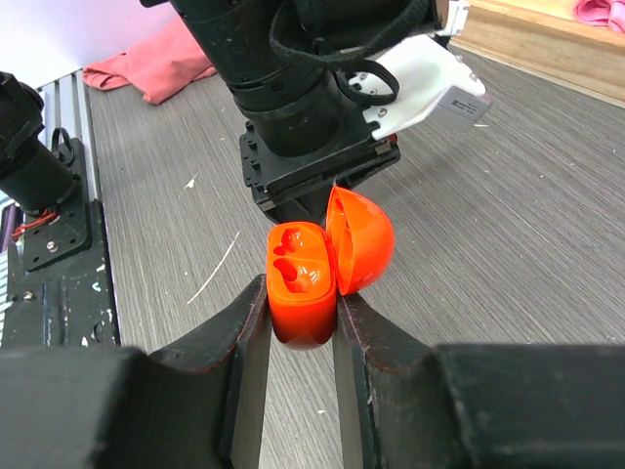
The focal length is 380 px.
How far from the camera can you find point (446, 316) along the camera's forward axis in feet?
0.881

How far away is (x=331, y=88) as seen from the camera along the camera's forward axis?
0.707 feet

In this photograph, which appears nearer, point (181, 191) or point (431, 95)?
point (431, 95)

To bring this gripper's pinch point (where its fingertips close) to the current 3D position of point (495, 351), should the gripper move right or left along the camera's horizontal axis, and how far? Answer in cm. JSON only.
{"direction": "right", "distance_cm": 1.9}

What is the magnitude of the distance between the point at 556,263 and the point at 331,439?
198 mm

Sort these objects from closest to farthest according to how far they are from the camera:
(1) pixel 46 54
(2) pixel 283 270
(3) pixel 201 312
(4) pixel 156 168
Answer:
1. (2) pixel 283 270
2. (3) pixel 201 312
3. (4) pixel 156 168
4. (1) pixel 46 54

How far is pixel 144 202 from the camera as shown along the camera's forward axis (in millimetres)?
408

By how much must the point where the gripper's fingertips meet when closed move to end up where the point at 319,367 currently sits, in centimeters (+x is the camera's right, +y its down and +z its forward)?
(1.1, 7.2, 11.9)

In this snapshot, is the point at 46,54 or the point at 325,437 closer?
the point at 325,437

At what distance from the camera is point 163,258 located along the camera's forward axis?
357 mm

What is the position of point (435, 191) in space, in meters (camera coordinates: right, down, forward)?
(0.111, -0.041, 0.332)

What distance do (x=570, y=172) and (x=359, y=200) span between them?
0.281 metres

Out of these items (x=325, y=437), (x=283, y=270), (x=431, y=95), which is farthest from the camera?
(x=325, y=437)

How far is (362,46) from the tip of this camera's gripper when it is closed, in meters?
0.105

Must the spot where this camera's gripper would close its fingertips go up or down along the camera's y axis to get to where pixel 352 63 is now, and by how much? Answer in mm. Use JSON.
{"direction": "up", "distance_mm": 93}

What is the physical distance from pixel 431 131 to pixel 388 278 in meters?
0.168

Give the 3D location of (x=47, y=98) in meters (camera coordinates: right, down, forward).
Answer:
(-0.412, -0.223, 0.601)

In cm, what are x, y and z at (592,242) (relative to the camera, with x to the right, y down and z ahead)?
(20.6, 0.3, 27.4)

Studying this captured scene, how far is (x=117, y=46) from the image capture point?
63.0 cm

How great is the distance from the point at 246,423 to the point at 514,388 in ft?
0.221

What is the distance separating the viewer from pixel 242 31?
169mm

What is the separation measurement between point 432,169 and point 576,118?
13.8 cm

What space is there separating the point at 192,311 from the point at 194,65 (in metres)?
0.353

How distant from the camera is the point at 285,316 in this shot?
0.361 ft

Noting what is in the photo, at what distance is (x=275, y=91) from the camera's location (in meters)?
0.195

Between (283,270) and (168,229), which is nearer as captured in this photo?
(283,270)

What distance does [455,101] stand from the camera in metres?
0.222
